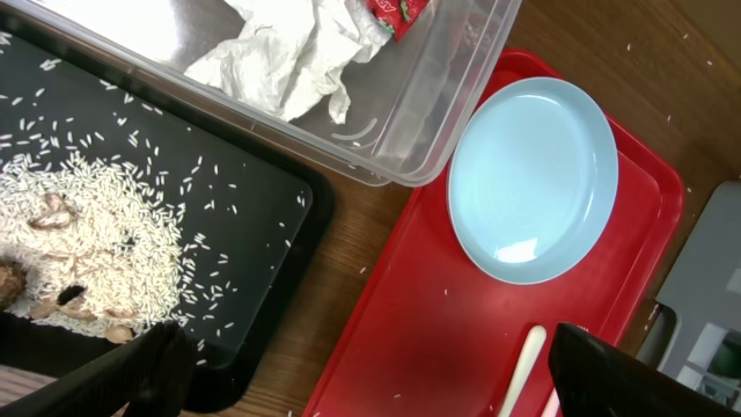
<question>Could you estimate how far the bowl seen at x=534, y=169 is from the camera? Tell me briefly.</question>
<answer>Close to 353 millimeters.</answer>
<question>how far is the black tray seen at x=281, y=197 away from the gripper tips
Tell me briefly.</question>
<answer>approx 209 millimeters</answer>
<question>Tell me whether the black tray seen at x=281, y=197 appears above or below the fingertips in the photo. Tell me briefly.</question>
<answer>In the photo, the black tray seen at x=281, y=197 is above the fingertips.</answer>
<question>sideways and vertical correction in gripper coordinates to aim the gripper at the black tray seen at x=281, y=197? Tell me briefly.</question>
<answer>Shift 68 millimeters to the left and 46 millimeters down.</answer>
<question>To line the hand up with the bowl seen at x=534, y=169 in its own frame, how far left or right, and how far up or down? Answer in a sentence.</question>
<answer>It's 154 millimeters to the right and 49 millimeters down in the gripper's frame.</answer>
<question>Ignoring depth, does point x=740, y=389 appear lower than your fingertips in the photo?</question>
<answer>Yes.</answer>
